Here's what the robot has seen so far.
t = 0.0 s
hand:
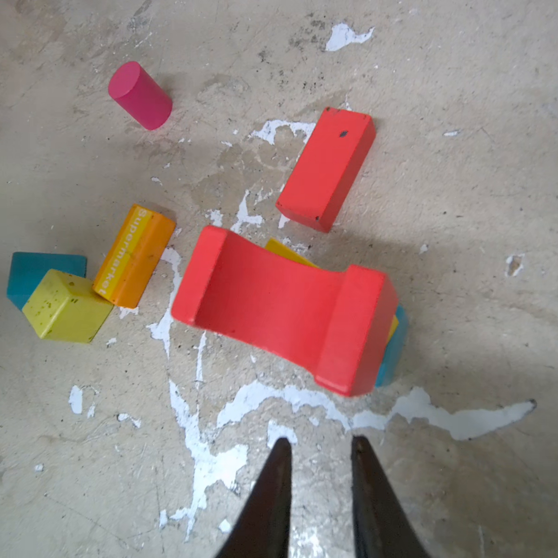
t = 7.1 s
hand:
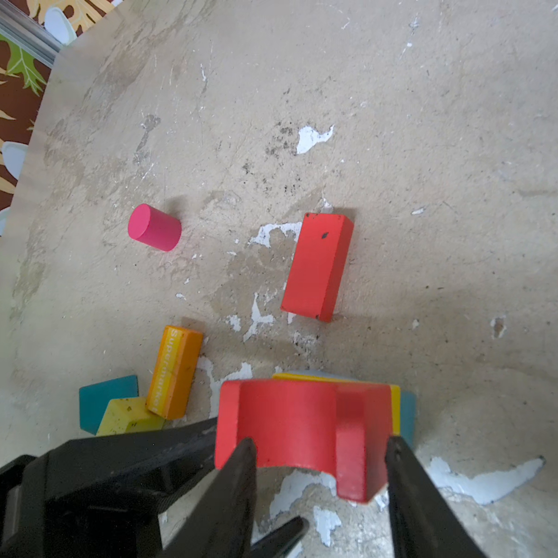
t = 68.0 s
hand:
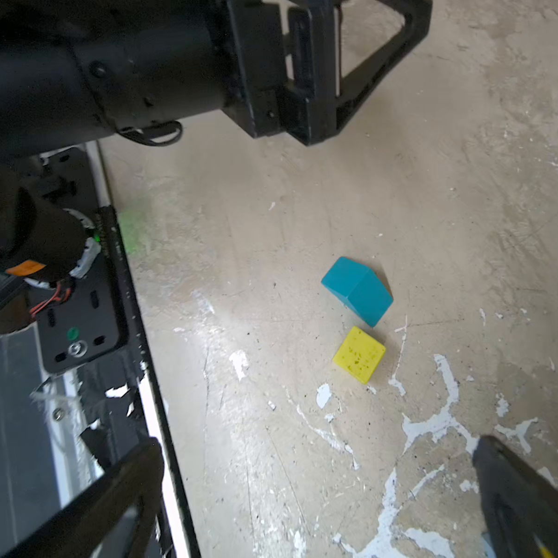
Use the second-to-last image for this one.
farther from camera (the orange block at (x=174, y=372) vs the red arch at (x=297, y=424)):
orange block
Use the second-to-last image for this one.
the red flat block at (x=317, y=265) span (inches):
2.3
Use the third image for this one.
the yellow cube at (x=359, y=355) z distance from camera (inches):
9.1
